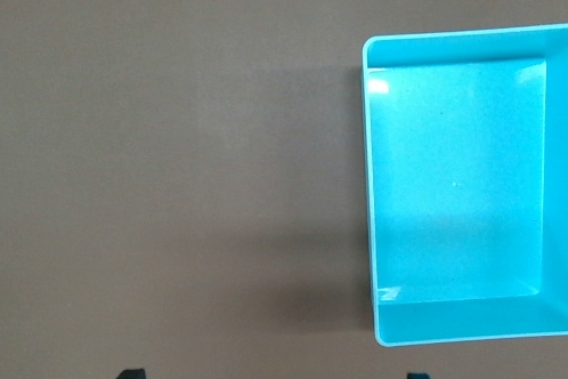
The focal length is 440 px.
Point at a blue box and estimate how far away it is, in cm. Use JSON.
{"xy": [485, 121], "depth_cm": 53.9}
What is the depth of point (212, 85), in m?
0.536
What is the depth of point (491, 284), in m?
0.570
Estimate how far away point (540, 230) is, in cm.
55.9
